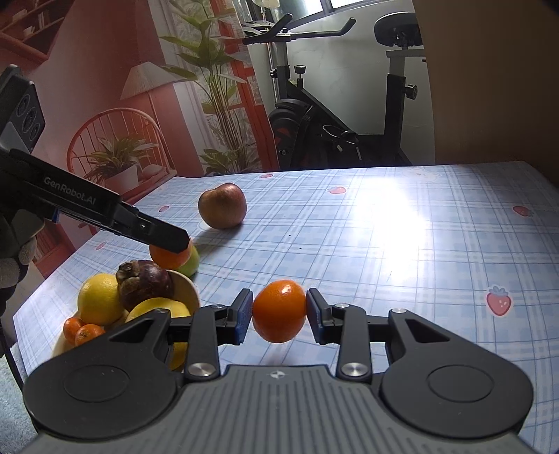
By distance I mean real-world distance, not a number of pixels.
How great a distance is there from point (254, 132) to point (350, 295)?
1.09 metres

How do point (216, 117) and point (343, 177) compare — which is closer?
point (343, 177)

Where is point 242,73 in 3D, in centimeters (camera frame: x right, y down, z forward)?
(-14.8, -71.4, 102.4)

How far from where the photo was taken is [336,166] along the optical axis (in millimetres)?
1153

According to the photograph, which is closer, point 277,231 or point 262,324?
point 262,324

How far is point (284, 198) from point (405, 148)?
39.49 inches

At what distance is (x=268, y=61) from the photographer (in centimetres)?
136.1

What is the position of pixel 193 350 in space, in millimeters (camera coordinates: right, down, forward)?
(-23, 33, 65)

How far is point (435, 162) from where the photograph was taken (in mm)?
473

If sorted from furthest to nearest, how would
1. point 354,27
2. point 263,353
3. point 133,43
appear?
point 354,27 → point 133,43 → point 263,353

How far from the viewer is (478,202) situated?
25.2 cm

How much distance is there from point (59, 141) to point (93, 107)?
180 millimetres

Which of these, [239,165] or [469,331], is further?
[239,165]

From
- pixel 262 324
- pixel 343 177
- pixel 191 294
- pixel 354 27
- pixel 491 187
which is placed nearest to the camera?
pixel 262 324

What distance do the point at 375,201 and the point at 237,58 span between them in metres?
1.03

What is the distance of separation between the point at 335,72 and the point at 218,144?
72.1 cm

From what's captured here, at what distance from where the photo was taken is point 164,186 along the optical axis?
0.67m

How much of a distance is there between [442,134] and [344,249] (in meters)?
0.38

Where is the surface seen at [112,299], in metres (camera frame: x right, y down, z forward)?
(-0.169, 0.071, 0.227)

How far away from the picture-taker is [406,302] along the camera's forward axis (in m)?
0.18

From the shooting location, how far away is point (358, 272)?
0.23m

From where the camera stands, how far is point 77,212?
111 mm

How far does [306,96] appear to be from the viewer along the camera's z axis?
41.36 inches
